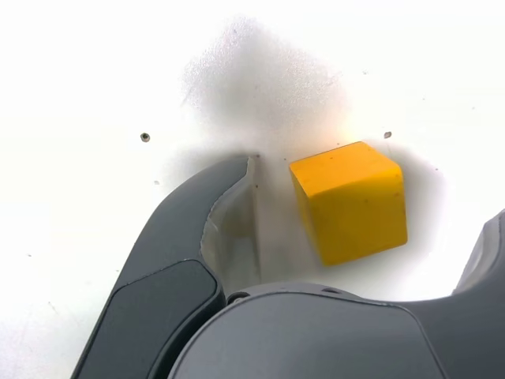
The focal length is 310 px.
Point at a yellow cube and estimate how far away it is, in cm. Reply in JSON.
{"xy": [349, 201], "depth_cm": 12.8}
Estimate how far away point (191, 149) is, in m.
0.153
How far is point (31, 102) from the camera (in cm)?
13.6
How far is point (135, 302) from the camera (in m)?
0.068
